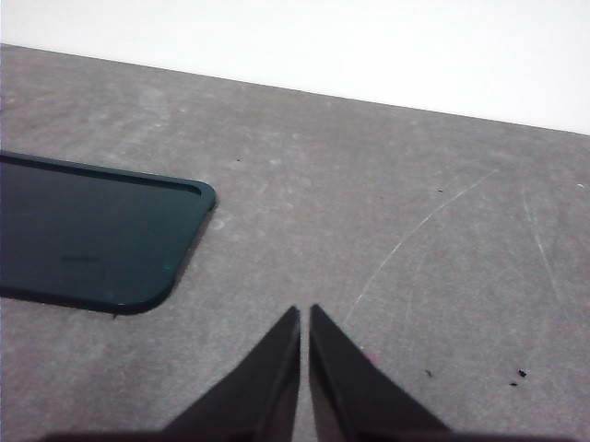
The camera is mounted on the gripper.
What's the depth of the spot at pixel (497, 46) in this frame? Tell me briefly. That's 24.4 in.
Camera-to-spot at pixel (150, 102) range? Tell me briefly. 22.0 in, roughly.
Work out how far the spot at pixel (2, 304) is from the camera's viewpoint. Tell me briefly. Estimated at 10.0 in.
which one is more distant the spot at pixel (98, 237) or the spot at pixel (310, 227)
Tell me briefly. I'd go with the spot at pixel (310, 227).
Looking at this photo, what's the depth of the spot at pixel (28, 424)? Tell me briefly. Close to 7.7 in.
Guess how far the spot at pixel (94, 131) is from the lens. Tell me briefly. 18.3 in from the camera.
